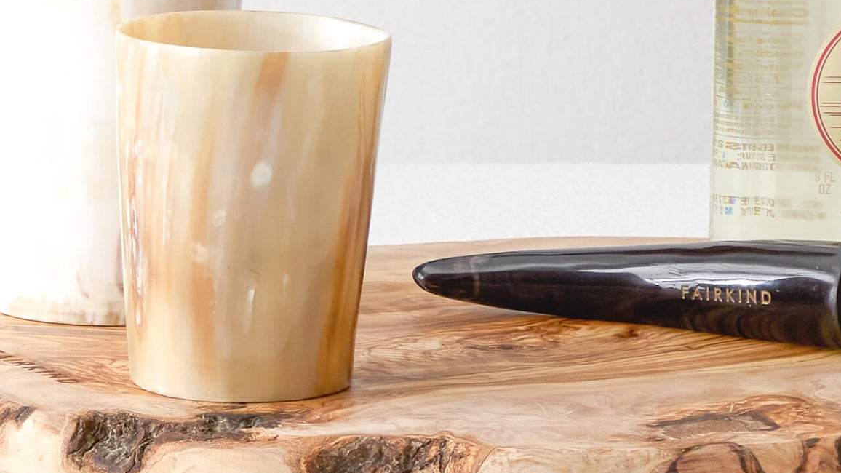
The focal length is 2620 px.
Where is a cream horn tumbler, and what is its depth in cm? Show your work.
Pixel: (246, 198)
Endpoints: (236, 400), (257, 12)
Apparent size = √((257 − 236)² + (400 − 12)²) = 389 px
Real size ≈ 9.6 cm
Depth = focal length × real size / apparent size = 2620 × 9.6 / 389 = 64.7 cm
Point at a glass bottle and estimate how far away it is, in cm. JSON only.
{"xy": [821, 35], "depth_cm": 77.4}
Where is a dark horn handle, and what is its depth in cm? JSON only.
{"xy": [684, 286], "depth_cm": 71.4}
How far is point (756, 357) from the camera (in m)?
0.698
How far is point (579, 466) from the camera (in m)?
0.623
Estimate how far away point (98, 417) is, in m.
0.641
